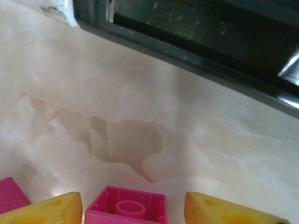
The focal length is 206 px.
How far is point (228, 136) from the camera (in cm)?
10.0
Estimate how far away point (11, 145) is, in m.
0.12
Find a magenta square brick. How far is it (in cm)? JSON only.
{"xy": [127, 216], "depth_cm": 7.9}
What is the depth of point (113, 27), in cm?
7.5
